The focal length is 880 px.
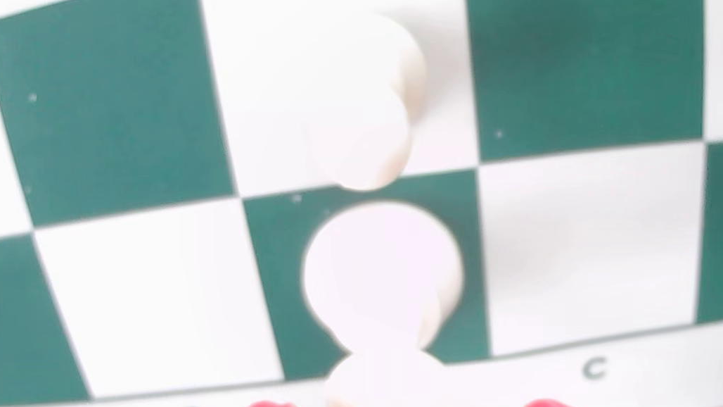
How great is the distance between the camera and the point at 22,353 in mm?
145

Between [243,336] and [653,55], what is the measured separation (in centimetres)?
8.0

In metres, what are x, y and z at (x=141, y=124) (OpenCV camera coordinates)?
(-0.033, -0.012, 0.125)

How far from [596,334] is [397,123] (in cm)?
6.5

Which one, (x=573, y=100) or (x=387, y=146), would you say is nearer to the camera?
(x=387, y=146)

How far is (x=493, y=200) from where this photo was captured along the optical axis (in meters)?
0.13

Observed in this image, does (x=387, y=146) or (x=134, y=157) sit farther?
(x=134, y=157)

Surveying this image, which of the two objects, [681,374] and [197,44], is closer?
[197,44]

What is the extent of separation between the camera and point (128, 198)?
131mm

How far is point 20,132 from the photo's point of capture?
0.410 feet

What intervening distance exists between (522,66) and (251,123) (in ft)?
0.13

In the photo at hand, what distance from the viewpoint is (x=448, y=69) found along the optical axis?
0.12m

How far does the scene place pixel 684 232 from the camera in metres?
0.14

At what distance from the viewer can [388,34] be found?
0.12 metres

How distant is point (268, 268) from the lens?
0.449 ft

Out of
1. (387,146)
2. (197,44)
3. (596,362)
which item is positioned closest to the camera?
(387,146)

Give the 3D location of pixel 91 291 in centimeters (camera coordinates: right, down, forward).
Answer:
(-4.6, 1.4, 13.9)

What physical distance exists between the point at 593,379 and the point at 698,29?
0.07m

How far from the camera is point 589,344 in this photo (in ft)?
0.48

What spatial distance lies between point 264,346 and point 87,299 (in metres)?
0.03

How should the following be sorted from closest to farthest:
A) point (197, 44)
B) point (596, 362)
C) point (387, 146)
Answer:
point (387, 146)
point (197, 44)
point (596, 362)

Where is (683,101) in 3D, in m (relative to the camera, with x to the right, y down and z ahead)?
(0.049, -0.016, 0.125)

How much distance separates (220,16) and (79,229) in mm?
42
